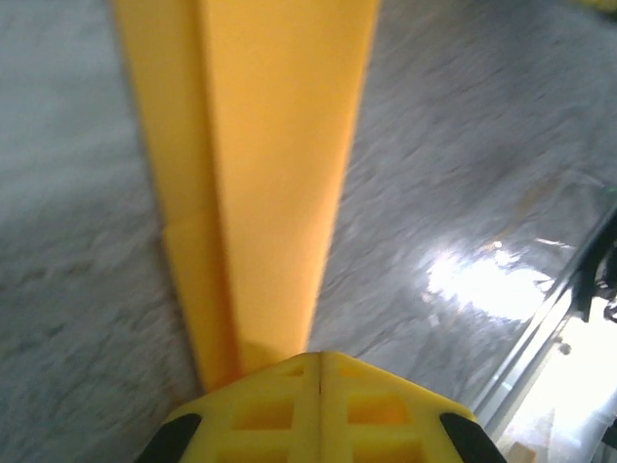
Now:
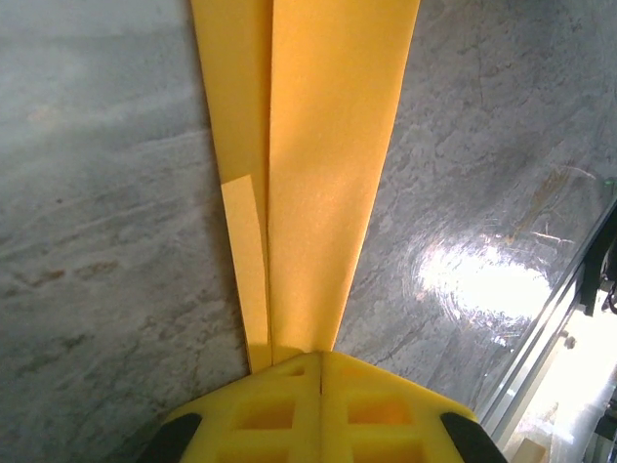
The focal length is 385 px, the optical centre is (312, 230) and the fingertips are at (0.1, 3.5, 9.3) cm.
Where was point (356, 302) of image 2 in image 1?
[323, 302]
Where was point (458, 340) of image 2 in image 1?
[436, 342]
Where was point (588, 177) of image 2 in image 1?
[580, 185]
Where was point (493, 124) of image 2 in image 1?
[466, 137]
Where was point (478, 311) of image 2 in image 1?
[458, 315]
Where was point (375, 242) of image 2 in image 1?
[340, 249]
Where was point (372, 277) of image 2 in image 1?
[339, 280]
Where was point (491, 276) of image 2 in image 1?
[471, 281]
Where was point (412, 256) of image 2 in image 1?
[381, 261]
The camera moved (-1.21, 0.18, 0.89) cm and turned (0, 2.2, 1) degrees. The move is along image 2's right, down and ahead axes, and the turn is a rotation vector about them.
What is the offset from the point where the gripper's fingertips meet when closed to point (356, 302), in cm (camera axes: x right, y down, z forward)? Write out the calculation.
Match in image 1: (323, 302)
Lens distortion: small
Corrected for the turn = (323, 302) rotated by (0, -2.2, -1) degrees = (309, 302)
Shift in x = 309 - 356 = -47 px
Pixels from centre = 309 - 312 = -3 px
Depth = (focal length · move right - pixels from centre · move ahead) / shift = (385 · (-1.21) - (-3) · 0.89) / (-47) = (-465.85 - (-2.67)) / (-47) = -463.18 / (-47) = 9.9 cm
Right of the camera = (x - centre x) · depth / focal length = (356 - 312) · 9.9 / 385 = 1.1 cm
Down from the camera = (y - centre y) · depth / focal length = (302 - 230) · 9.9 / 385 = 1.9 cm
From the fingertips = (right, down, depth) - fingertips = (1.1, 1.9, 9.9) - (0.1, 3.5, 9.3) = (1.0, -1.6, 0.6) cm
Between the fingers? maybe
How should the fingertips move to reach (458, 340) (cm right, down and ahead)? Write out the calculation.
Match in image 1: (436, 342)
Lens distortion: small
Corrected for the turn = (436, 342) rotated by (0, -2.2, -1) degrees = (422, 339)
Shift in x = 422 - 458 = -36 px
Pixels from centre = 422 - 312 = 110 px
Depth = (focal length · move right - pixels from centre · move ahead) / shift = (385 · (-1.21) - 110 · 0.89) / (-36) = (-465.85 - 97.9) / (-36) = -563.75 / (-36) = 15.7 cm
Right of the camera = (x - centre x) · depth / focal length = (458 - 312) · 15.7 / 385 = 6.0 cm
Down from the camera = (y - centre y) · depth / focal length = (340 - 230) · 15.7 / 385 = 4.5 cm
From the fingertips = (right, down, depth) - fingertips = (6.0, 4.5, 15.7) - (0.1, 3.5, 9.3) = (5.9, 1.0, 6.4) cm
Between the fingers? no
